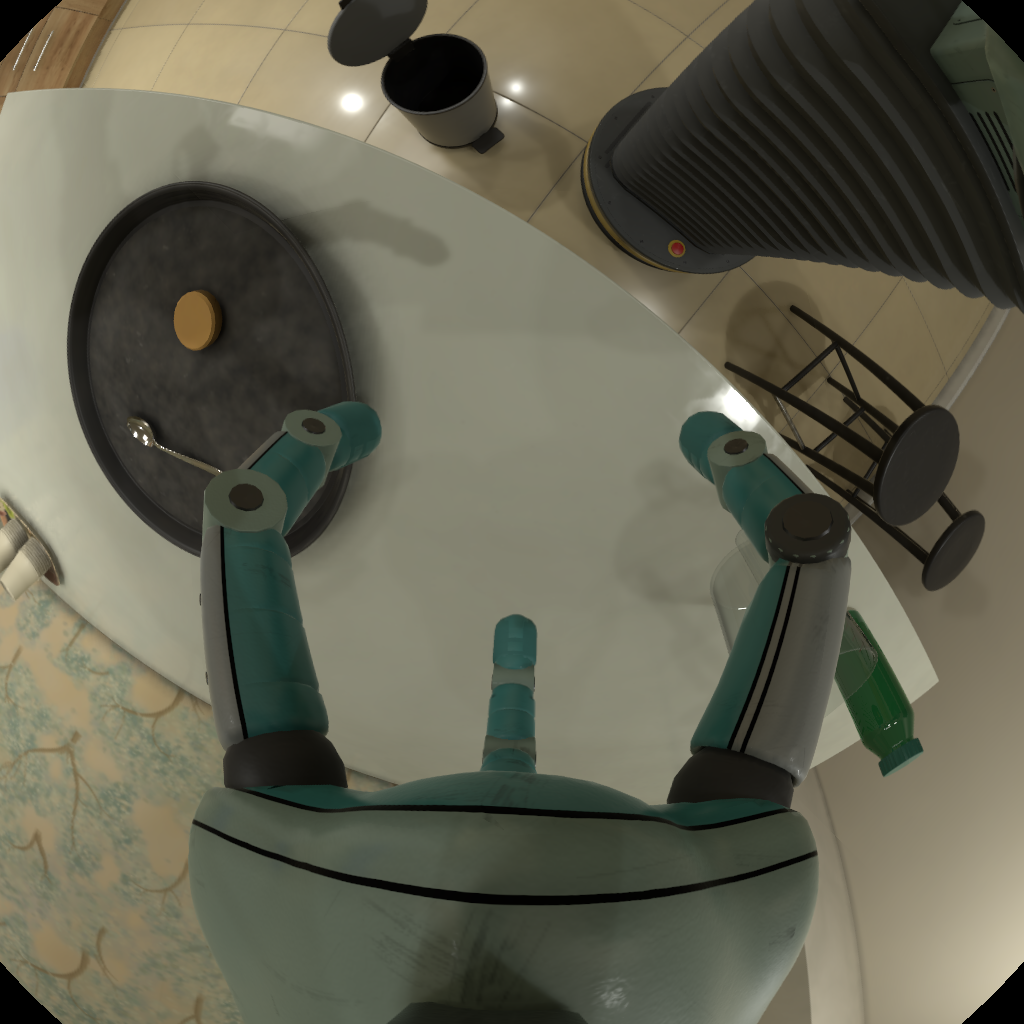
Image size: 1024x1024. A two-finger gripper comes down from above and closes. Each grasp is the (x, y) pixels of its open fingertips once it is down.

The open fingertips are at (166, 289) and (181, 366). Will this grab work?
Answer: No

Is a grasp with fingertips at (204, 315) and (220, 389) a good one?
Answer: No

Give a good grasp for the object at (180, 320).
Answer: [[193, 277], [209, 358]]

